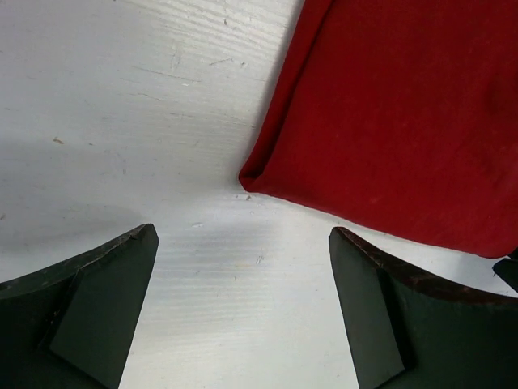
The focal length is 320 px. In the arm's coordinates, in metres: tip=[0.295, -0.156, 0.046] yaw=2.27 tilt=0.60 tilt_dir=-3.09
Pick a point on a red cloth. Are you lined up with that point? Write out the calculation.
Red cloth: at (389, 133)
Spot straight below the gripper: (222, 207)
Error right in the picture ≈ 0.096 m
Error up in the picture ≈ 0.036 m
Picture right, in the arm's axes = (cos(yaw), sin(yaw)) = (cos(2.27), sin(2.27)) = (-0.644, 0.765)
Picture up, in the arm's axes = (-sin(yaw), cos(yaw)) = (-0.765, -0.644)
Move = error right × picture right + error up × picture up = 0.096 × (-0.644, 0.765) + 0.036 × (-0.765, -0.644) = (-0.089, 0.050) m
New position = tip + move = (0.295, -0.156) + (-0.089, 0.050) = (0.206, -0.106) m
Distance to move = √((-0.089)² + 0.050²) = 0.102 m
Lined up (within 0.02 m)? 0.102 ≥ 0.02, so no
